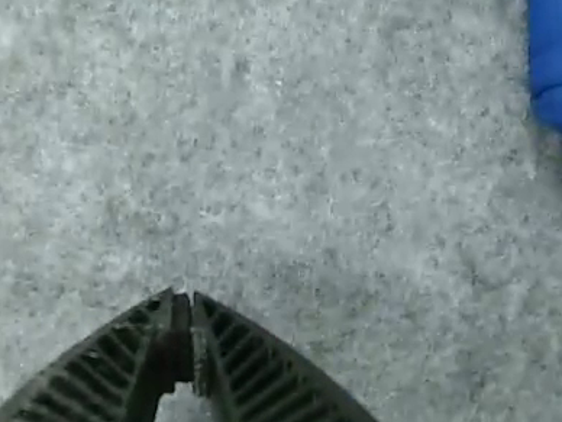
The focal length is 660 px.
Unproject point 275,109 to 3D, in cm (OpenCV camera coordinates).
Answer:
(-0.1, -2.3, 14.7)

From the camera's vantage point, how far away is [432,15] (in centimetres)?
15.5

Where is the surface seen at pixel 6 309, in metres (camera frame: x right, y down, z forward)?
(-0.058, 0.021, 0.135)

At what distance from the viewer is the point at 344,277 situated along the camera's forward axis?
146 millimetres

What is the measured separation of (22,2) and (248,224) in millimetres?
69

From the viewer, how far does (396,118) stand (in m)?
0.151

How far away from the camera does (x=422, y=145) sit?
5.97 inches

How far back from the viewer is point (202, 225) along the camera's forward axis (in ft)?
0.467

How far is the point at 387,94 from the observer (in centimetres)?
15.1

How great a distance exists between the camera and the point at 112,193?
140 mm

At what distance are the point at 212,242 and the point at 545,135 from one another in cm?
8.0

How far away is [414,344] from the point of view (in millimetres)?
147

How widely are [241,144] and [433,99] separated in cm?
4.5

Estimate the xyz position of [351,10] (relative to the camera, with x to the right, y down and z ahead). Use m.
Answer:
(0.016, -0.045, 0.152)

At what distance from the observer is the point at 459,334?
0.149m

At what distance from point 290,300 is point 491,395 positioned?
0.049 m

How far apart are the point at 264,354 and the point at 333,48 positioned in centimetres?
7.4

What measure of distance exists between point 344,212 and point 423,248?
0.020 meters
